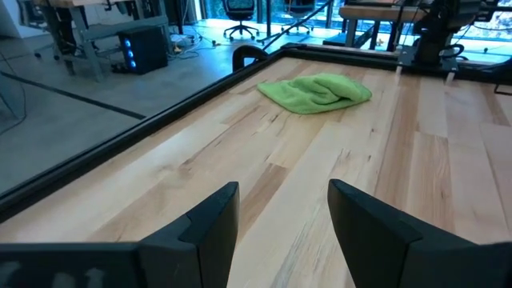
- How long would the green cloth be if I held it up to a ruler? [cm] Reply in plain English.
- 17.0 cm or so.
